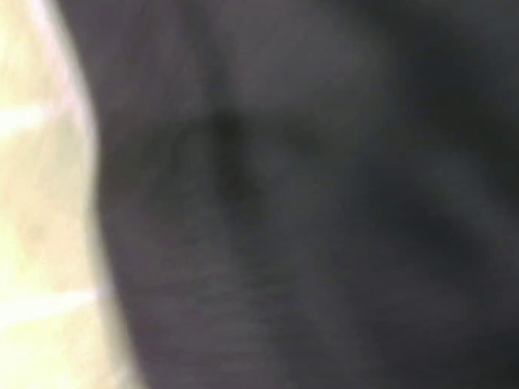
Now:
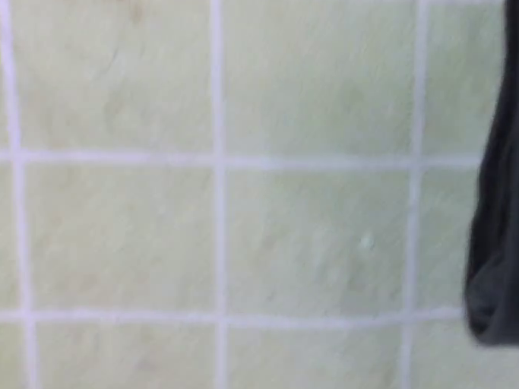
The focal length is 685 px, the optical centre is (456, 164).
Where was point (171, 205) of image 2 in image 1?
out of view
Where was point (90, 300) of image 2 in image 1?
out of view
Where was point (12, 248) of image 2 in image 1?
out of view
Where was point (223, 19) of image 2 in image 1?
out of view
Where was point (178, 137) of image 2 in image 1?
out of view
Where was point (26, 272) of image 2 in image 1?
out of view
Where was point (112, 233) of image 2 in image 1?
out of view
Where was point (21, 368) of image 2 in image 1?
out of view
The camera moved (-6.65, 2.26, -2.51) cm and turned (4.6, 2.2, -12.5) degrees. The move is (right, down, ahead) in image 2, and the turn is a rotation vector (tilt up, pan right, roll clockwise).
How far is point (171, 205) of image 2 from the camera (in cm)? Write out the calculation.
Same point in image 1: out of view, so can't triangulate
Estimated depth ≈ 16.8 cm
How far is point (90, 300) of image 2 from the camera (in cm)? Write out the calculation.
Same point in image 1: out of view, so can't triangulate
Estimated depth ≈ 17.2 cm
